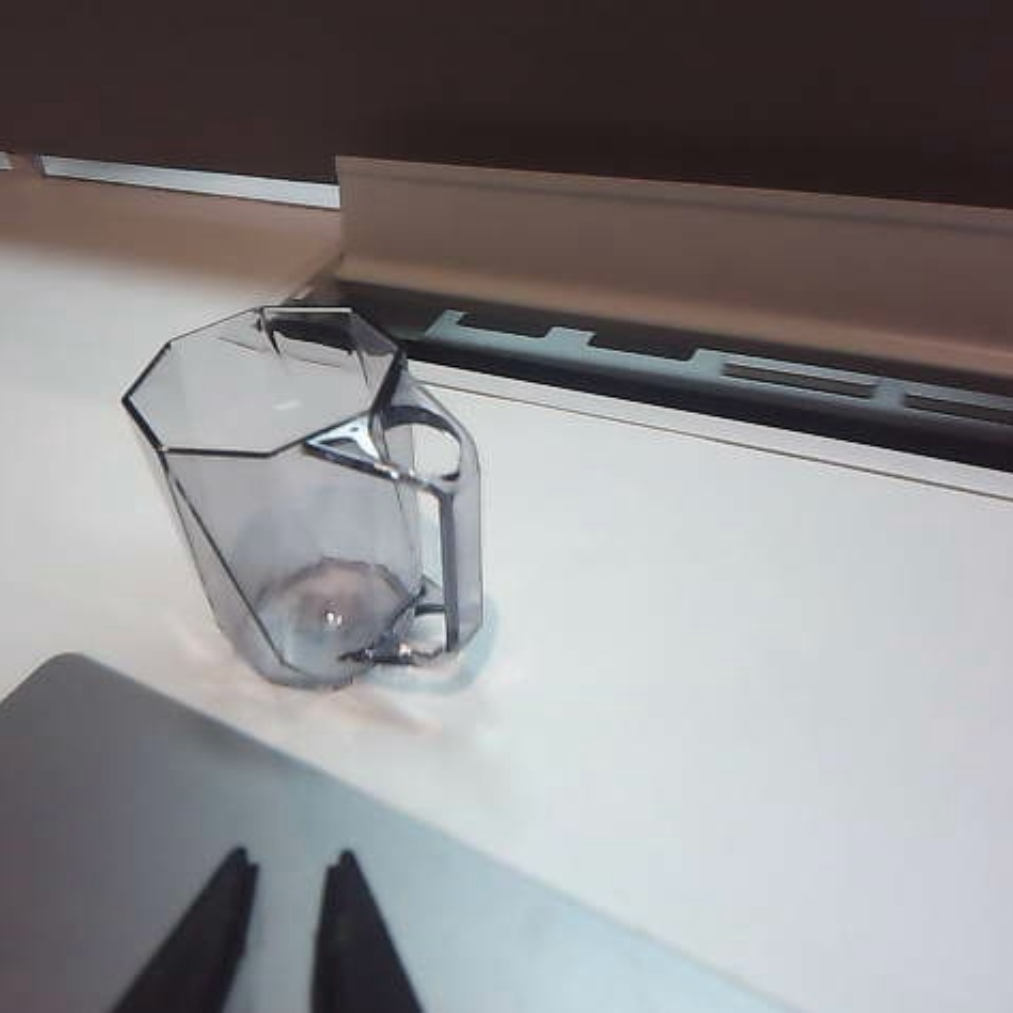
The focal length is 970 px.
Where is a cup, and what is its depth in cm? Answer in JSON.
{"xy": [310, 501], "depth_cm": 25.8}
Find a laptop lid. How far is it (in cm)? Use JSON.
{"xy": [120, 853], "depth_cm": 25.6}
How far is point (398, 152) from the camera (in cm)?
55.4
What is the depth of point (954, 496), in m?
0.344
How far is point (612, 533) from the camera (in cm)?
35.4
